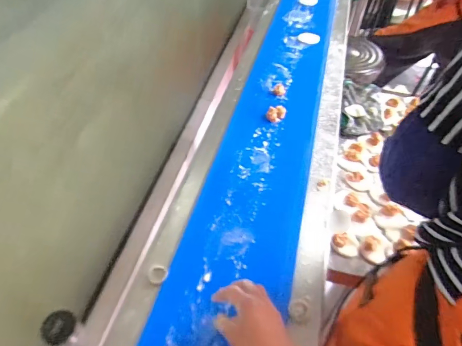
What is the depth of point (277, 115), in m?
0.735
